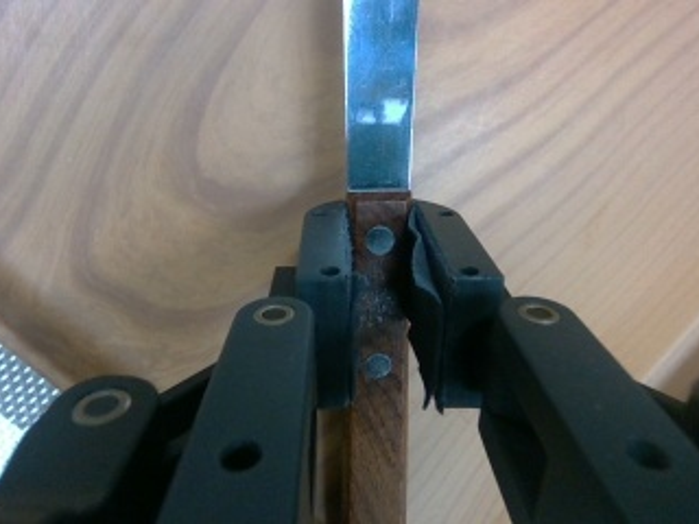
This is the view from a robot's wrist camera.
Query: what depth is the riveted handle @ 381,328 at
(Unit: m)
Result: 0.100 meters.
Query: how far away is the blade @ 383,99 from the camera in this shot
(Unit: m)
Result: 0.091 meters.
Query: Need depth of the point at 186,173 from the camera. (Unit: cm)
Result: 10.3 centimeters.
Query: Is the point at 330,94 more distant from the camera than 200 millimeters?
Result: No.
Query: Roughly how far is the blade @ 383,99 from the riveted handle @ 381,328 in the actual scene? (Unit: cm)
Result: 4.6 centimeters.
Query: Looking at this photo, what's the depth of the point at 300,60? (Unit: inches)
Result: 4.2 inches.
